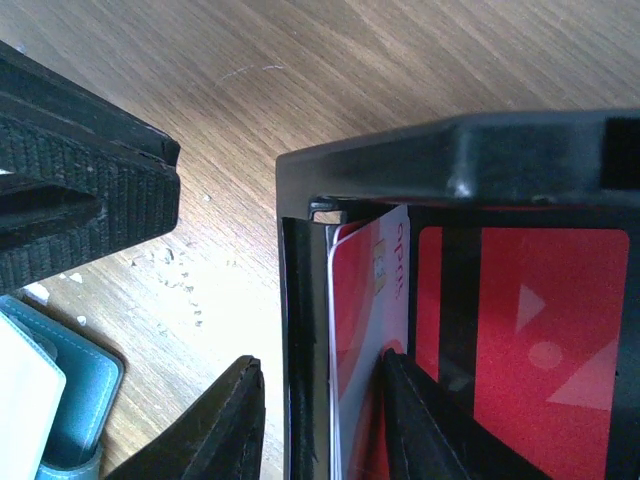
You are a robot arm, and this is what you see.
How far away does the point at (401, 59) sit from the point where this was shot? Answer in mm. A rough figure will do. 114 mm.
How much more depth does the point at (207, 212) have than the point at (59, 192)? Answer in mm. A rough figure will do. 56 mm.
camera to the point at (36, 27) distance pls
Answer in mm. A rough figure will do. 144 mm.
Say the depth of the point at (578, 235). Answer in mm. A rough figure will do. 101 mm.
Identify whichever of the point at (311, 195) and the point at (61, 377) lies farther from the camera. The point at (61, 377).
Estimate the true distance between the point at (207, 212) and the point at (59, 192). Answer in mm. A rough figure will do. 58 mm.
Judging from the image, how far is the point at (401, 59) from the point at (578, 235)? Answer in mm. A rough figure will do. 69 mm.
Measure how far the point at (36, 27) and the point at (61, 377) are from each other. Answer in mm. A rough figure will do. 131 mm.
